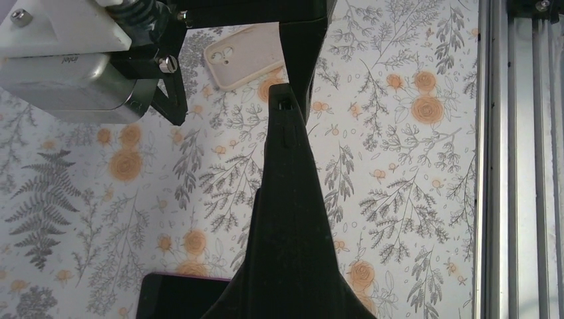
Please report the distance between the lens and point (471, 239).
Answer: approx. 12.9 inches
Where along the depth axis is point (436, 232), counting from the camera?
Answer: approx. 13.1 inches
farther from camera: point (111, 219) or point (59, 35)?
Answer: point (111, 219)
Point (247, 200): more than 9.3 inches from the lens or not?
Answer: yes
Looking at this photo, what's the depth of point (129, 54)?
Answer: approx. 3.3 inches
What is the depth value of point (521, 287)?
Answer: approx. 12.2 inches
